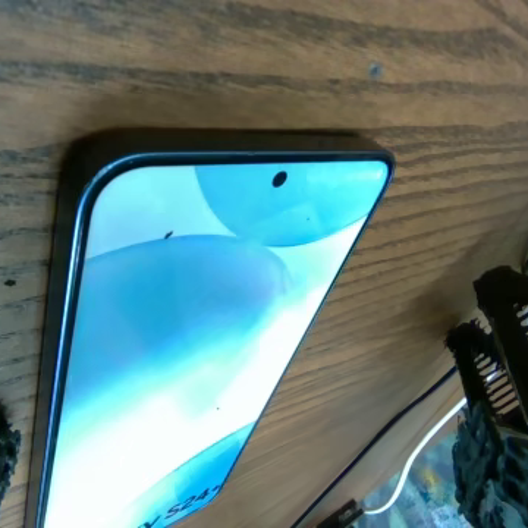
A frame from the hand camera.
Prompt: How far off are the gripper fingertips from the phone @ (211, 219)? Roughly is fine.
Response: ~4 cm

